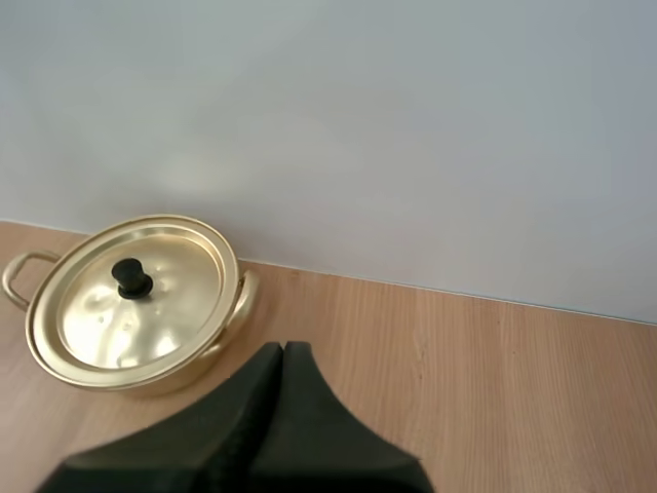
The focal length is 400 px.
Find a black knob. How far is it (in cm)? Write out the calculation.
Pixel: (136, 282)
Endpoints: (122, 260), (141, 297)
Apparent size = sqrt((141 - 122)**2 + (297 - 260)**2) = 42 px
Actual size ~ 3.4 cm
Distance = focal length * actual size / apparent size = 400 * 3.4 / 42 = 32.4 cm
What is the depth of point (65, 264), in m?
0.352
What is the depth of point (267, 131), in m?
0.306
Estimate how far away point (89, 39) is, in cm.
27.4
